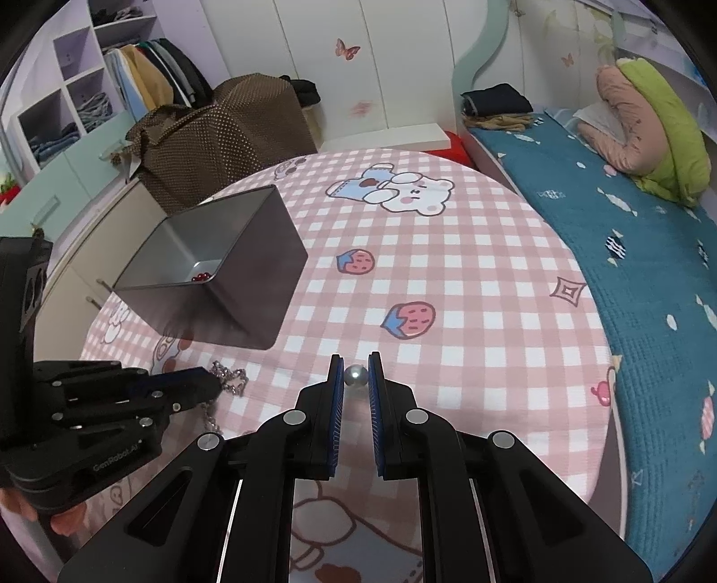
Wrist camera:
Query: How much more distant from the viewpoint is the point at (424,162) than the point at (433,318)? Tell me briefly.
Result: It's 12.7 cm farther away.
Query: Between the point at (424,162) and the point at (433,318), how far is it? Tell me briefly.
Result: About 21.6 cm apart.
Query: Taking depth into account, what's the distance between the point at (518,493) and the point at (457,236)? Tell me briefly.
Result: Roughly 18.9 cm.
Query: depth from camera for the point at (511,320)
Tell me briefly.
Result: Roughly 14.6 cm from the viewpoint.
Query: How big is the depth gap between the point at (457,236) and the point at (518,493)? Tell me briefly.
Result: Depth difference is 15.9 cm.
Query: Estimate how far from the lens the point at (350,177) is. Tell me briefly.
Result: 30.2 cm, roughly.
